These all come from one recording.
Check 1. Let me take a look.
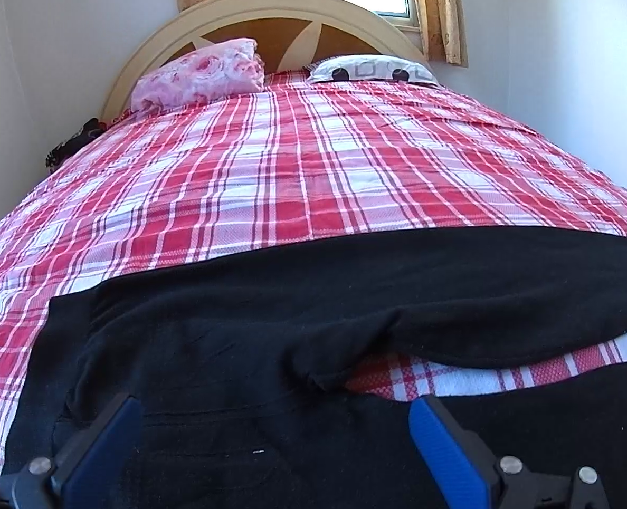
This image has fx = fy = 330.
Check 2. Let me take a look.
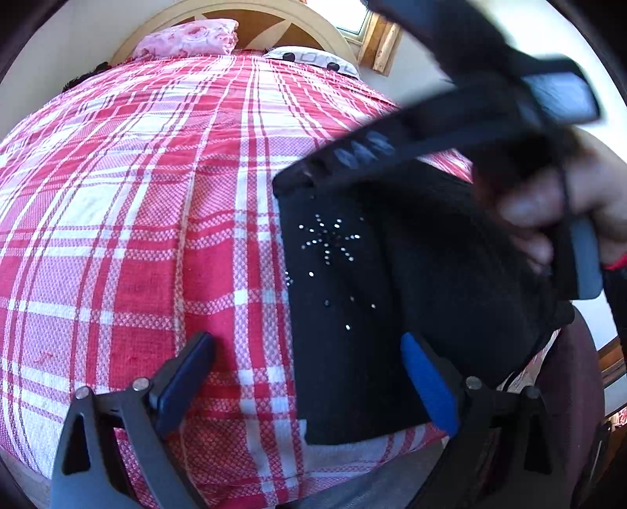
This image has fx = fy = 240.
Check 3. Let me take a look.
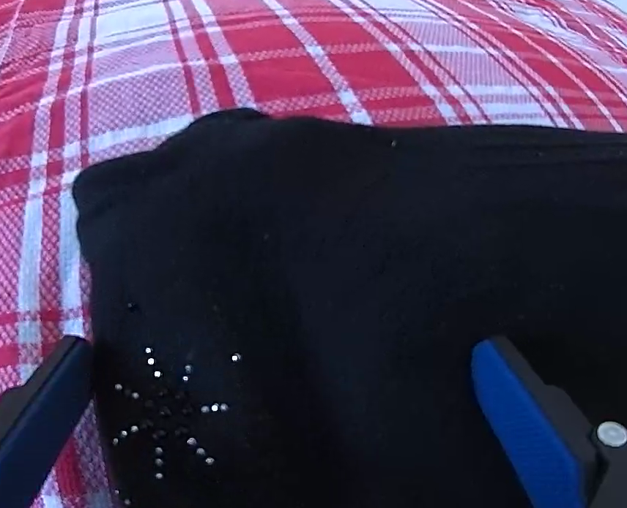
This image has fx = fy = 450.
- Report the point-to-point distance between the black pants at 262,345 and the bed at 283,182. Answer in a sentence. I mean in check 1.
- The black pants at 262,345 and the bed at 283,182 sit about 284 millimeters from each other.
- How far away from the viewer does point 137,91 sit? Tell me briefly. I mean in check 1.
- Point 137,91 has a depth from the camera of 1110 millimeters.
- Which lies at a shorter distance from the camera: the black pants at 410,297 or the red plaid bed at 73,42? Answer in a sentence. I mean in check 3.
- Of the black pants at 410,297 and the red plaid bed at 73,42, the one in front from the camera's view is the black pants.
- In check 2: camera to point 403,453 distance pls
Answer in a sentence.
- Relative to the camera, point 403,453 sits at a depth of 94 millimeters.
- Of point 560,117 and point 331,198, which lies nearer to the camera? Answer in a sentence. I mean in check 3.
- Of point 560,117 and point 331,198, the camera is closer to point 331,198.
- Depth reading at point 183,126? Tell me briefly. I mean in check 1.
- In camera coordinates, point 183,126 has a depth of 822 millimeters.
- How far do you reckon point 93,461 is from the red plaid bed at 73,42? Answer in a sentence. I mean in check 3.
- The distance from point 93,461 to the red plaid bed at 73,42 is 211 millimeters.
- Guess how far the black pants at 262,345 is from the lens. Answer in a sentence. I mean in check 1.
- Measured from the camera, the black pants at 262,345 are 191 millimeters away.
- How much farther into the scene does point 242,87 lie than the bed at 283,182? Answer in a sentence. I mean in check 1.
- The offset in depth of point 242,87 relative to the bed at 283,182 is 664 millimeters.
